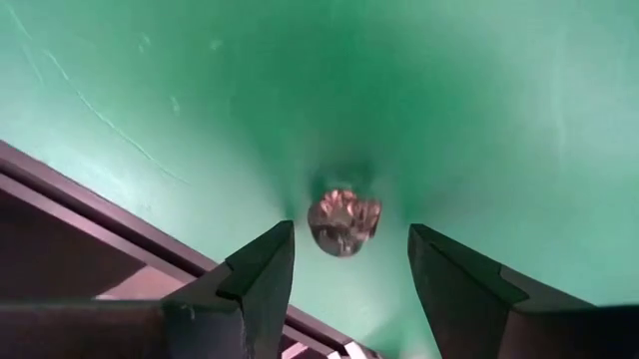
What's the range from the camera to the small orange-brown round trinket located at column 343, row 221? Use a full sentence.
Measured from the camera, the small orange-brown round trinket located at column 343, row 221 is 10.2 cm away.
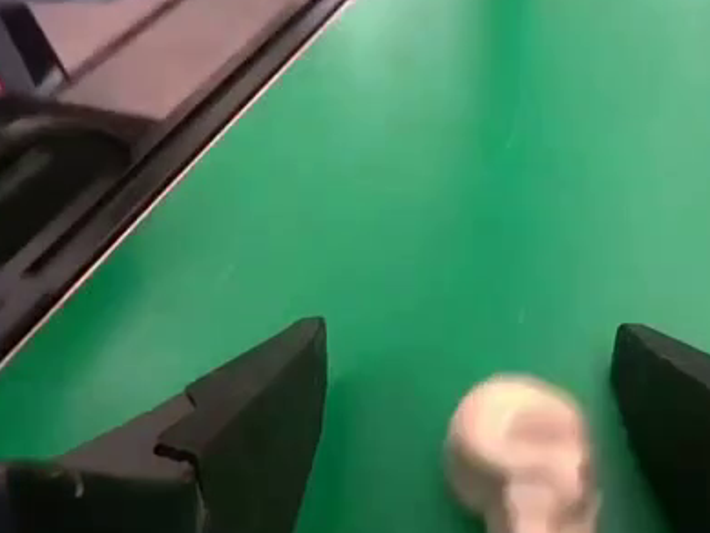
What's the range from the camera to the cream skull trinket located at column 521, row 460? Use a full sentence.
Measured from the camera, the cream skull trinket located at column 521, row 460 is 8.1 cm away.
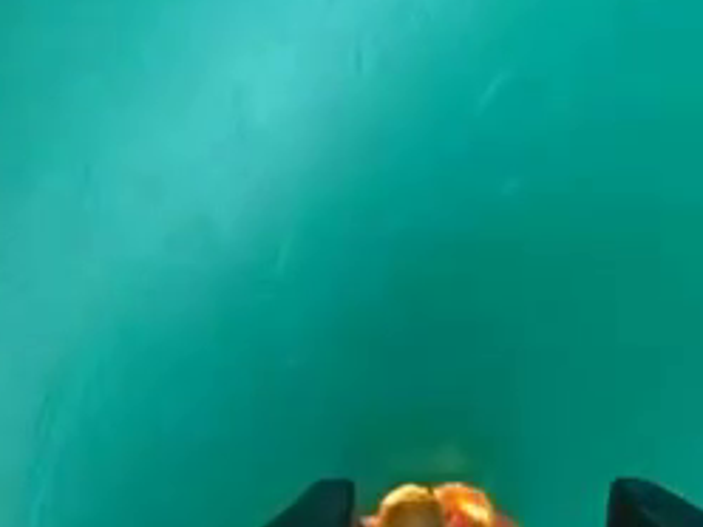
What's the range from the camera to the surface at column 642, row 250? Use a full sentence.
Measured from the camera, the surface at column 642, row 250 is 11.7 cm away.
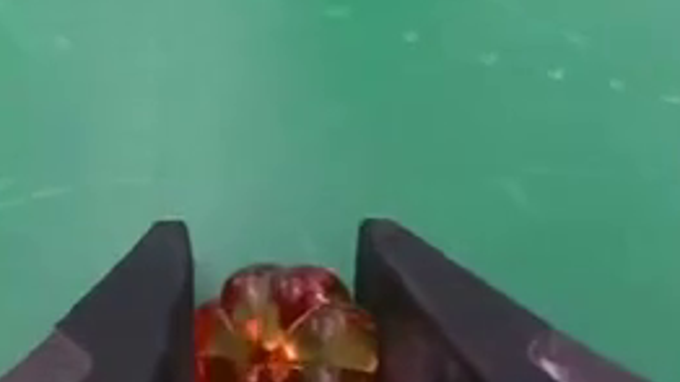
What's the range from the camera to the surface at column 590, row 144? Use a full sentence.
Measured from the camera, the surface at column 590, row 144 is 12.2 cm away.
